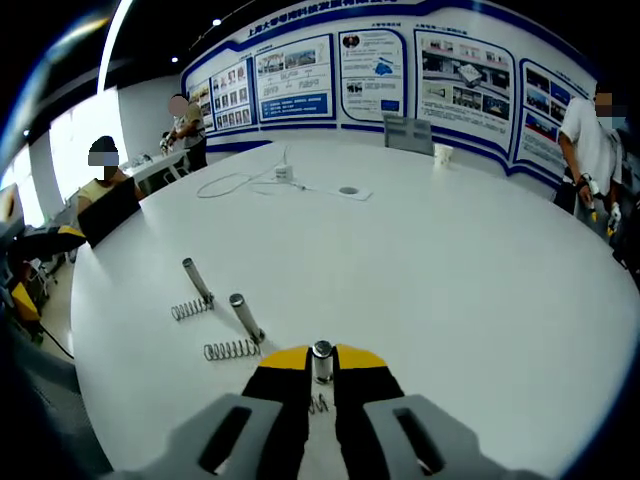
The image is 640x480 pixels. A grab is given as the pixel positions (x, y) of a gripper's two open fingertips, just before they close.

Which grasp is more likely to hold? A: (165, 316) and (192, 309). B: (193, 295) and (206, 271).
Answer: B

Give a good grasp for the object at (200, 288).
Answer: [[192, 293], [204, 272]]

